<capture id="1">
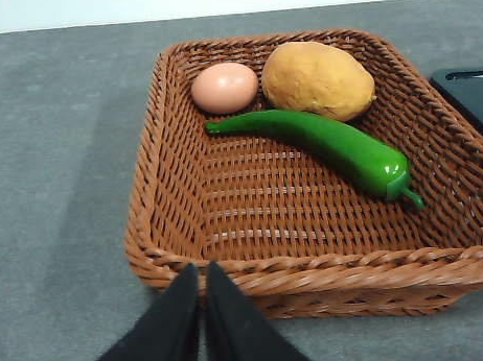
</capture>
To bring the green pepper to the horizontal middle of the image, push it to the left.
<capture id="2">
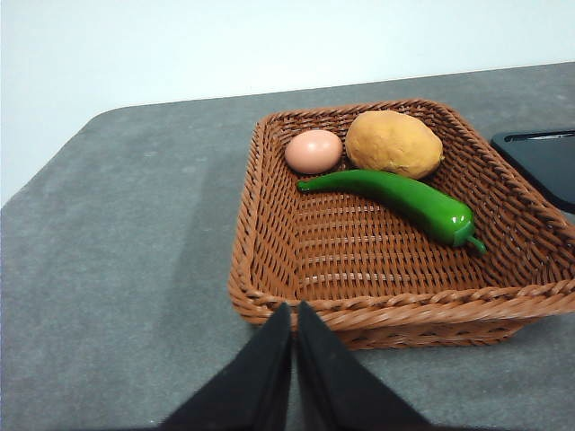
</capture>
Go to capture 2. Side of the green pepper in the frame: right.
